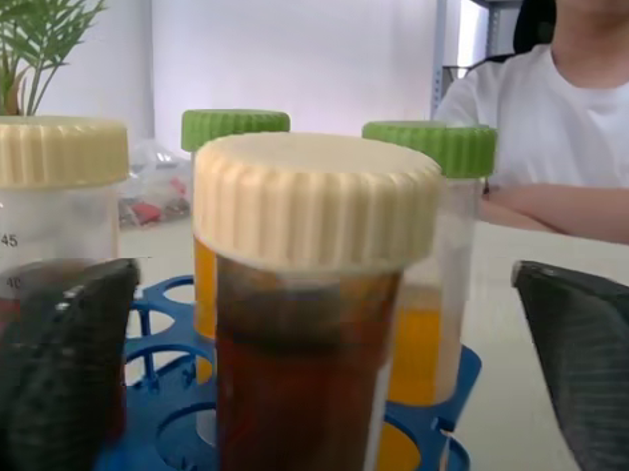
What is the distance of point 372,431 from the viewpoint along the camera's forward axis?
83 mm

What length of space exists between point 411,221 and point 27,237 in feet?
0.244

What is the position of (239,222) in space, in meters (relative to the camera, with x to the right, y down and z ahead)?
(-0.009, -0.002, 0.065)

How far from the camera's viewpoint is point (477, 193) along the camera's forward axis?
0.137 meters

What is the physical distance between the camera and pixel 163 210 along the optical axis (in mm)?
496

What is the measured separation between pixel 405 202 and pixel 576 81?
32.87 inches

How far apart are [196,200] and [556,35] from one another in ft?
2.900

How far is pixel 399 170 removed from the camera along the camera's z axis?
68 millimetres

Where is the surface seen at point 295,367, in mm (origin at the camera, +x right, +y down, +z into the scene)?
(-3, 18, 71)

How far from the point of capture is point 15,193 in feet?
0.309

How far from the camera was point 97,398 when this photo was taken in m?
0.076

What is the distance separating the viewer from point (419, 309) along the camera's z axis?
0.140m

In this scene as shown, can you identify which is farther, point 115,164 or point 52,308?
point 115,164

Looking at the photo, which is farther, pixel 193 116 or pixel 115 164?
pixel 193 116

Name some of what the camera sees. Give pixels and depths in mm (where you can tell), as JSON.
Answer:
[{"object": "person", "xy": [616, 92], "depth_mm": 752}, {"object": "cream-capped dark tube", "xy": [309, 358]}]

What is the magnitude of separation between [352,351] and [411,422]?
0.075m

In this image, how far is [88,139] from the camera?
10.2 cm

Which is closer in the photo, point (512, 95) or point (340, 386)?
point (340, 386)
